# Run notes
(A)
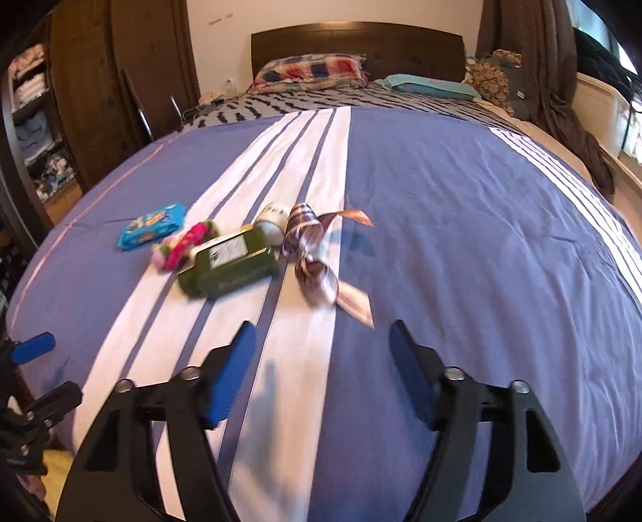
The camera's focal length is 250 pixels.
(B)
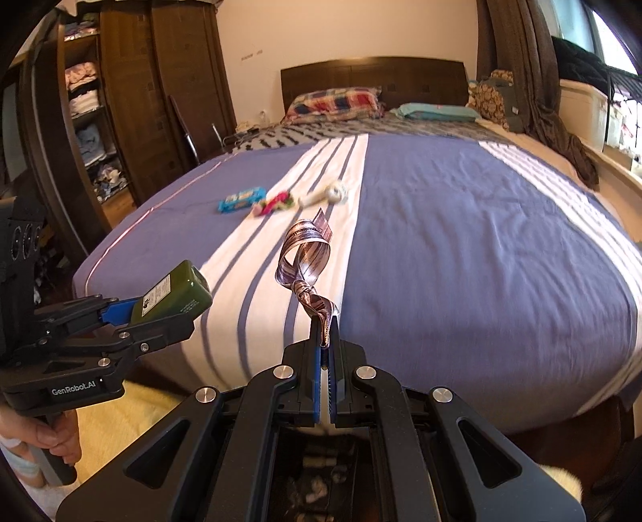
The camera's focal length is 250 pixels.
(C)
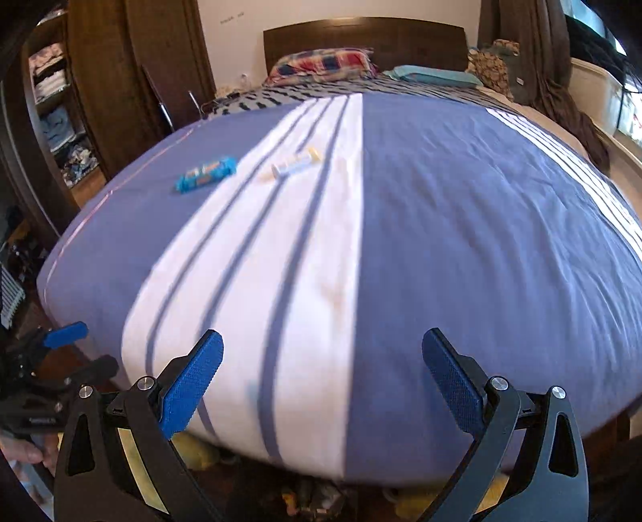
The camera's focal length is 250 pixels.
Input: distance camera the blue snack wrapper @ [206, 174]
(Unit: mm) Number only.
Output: 329
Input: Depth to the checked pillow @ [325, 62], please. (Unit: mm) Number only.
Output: 1101
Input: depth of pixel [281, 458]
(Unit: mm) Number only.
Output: 119
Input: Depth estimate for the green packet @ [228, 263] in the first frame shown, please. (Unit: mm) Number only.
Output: 175
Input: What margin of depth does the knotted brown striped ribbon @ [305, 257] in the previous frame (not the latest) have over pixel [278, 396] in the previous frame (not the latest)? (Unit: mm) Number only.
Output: 72
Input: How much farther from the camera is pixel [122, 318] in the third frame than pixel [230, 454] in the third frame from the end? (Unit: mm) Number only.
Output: 81
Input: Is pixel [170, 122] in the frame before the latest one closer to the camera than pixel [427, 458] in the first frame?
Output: no
